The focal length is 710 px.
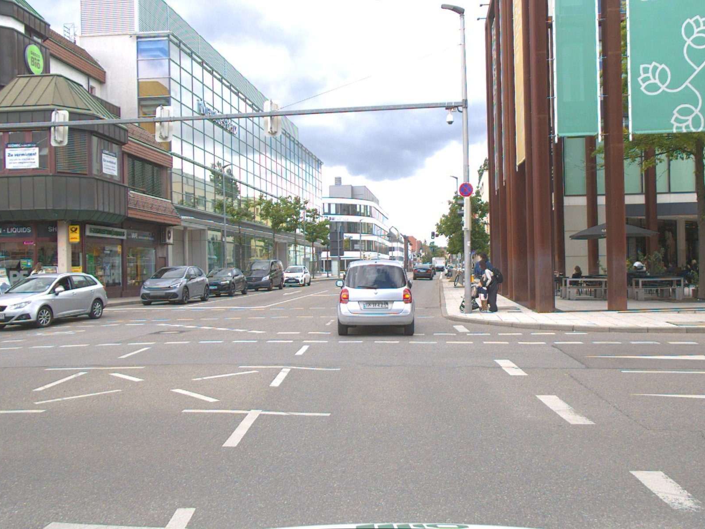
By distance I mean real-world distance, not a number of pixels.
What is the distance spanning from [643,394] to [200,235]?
51.2 metres

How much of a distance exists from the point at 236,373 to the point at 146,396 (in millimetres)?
1823

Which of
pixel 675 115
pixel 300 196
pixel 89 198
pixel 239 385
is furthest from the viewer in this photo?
pixel 300 196

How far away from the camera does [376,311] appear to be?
14.4m

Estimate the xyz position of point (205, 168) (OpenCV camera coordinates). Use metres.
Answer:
(-11.43, -7.14, 55.71)

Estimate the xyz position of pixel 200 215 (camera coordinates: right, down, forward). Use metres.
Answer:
(-11.68, -3.56, 55.00)

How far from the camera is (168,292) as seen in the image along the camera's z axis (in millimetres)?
29007

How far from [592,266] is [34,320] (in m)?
24.9

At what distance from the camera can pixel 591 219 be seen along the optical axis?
34.1 meters

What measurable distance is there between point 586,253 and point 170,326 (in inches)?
944

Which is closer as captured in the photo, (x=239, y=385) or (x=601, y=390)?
(x=601, y=390)

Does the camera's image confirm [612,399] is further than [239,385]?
No

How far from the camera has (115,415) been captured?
746cm

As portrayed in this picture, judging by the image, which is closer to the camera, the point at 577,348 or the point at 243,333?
the point at 577,348

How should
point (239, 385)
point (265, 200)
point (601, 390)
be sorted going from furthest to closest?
point (265, 200) > point (239, 385) > point (601, 390)

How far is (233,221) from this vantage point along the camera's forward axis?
52.0 m

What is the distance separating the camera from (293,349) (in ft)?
41.4

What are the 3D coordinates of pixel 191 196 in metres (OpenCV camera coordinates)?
(-11.79, -4.75, 52.34)

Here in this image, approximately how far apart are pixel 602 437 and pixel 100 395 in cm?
568

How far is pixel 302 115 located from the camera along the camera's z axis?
20893 mm

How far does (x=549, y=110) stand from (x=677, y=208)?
63.9 feet

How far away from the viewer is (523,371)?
1004 centimetres

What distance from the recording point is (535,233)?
21452 millimetres
